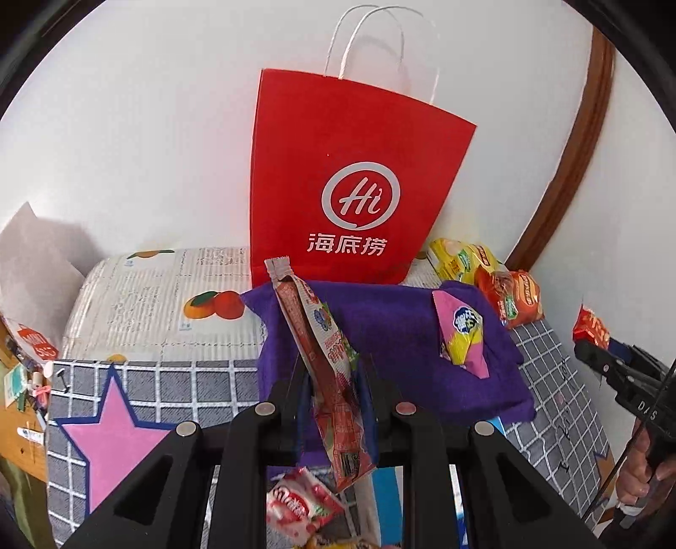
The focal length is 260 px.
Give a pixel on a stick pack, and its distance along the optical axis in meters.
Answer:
[327, 358], 0.100 meters

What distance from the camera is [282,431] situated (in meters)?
0.069

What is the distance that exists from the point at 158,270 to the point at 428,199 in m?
0.384

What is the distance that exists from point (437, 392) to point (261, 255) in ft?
0.886

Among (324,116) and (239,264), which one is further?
(239,264)

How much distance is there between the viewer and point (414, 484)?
0.148 ft

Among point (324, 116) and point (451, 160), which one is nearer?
point (324, 116)

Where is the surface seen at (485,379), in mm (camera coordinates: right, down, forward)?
(217, 122, 312)

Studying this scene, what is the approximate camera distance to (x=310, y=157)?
0.694 feet

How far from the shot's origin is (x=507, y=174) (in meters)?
0.418

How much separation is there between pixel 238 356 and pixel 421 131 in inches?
12.02

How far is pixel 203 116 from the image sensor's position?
0.240 metres

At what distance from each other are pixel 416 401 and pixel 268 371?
0.170 m

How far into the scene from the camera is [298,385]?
3.46 inches

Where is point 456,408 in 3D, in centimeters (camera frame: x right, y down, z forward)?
(15.1, 14.2, 27.3)

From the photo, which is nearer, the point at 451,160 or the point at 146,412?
the point at 146,412

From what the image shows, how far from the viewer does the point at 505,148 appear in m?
0.368

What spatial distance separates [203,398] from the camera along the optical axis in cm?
22.6
